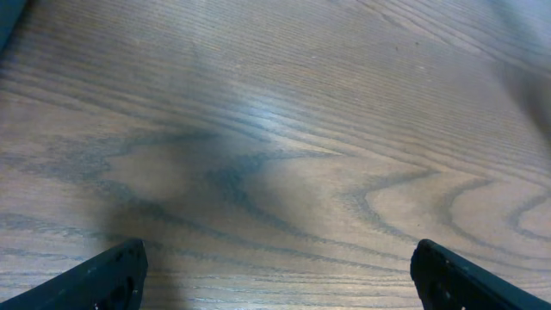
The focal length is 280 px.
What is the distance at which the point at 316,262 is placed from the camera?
20.8cm

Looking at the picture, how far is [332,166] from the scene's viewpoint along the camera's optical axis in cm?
24.0

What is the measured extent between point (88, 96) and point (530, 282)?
16.82 inches

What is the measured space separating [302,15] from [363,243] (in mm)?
227

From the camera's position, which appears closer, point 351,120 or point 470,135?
point 351,120

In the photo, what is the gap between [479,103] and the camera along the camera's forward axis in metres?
0.342

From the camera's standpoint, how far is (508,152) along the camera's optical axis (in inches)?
13.06

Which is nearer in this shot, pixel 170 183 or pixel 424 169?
pixel 170 183

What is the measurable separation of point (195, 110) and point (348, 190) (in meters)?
0.140

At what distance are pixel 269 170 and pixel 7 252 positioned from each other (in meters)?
0.161

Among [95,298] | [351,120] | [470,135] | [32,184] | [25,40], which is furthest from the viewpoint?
[470,135]

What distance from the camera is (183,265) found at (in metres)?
0.178

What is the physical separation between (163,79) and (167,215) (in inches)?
4.01

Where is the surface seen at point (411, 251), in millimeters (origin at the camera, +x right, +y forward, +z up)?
(116, 241, -83)

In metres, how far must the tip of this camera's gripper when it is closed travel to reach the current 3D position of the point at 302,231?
0.121

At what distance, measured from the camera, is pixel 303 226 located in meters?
0.214

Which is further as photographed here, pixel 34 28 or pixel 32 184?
pixel 34 28

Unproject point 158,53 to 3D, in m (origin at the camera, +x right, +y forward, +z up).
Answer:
(-0.093, 0.216, 0.079)

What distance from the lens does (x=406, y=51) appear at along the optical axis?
1.069 ft

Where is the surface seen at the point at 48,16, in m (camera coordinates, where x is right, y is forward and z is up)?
(-0.162, 0.196, 0.098)

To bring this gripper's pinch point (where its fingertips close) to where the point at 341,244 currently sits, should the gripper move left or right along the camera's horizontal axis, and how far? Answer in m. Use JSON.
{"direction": "right", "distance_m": 0.051}

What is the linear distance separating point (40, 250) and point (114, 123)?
85 millimetres

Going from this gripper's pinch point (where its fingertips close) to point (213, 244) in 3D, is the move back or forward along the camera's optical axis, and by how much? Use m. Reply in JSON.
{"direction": "forward", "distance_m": 0.092}

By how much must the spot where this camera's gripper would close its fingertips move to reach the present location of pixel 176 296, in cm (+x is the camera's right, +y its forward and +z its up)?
(-6.2, 7.6, -5.3)

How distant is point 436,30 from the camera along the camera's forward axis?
14.21 inches

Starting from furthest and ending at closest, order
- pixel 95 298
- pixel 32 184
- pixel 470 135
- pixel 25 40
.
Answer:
pixel 470 135 > pixel 25 40 > pixel 32 184 > pixel 95 298

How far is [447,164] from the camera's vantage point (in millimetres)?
290
